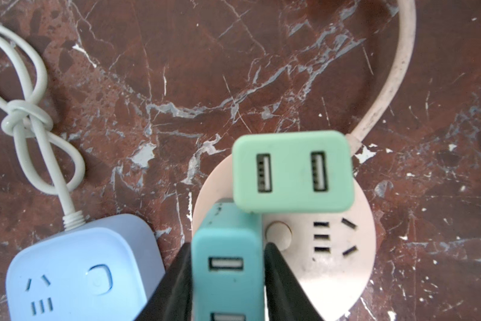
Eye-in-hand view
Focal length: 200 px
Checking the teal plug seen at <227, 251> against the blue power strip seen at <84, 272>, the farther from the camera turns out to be the blue power strip.
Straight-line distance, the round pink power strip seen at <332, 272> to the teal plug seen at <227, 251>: 74 mm.
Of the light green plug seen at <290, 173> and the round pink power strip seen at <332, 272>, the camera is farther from the round pink power strip.
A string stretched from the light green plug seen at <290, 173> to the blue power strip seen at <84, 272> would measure 143 mm.
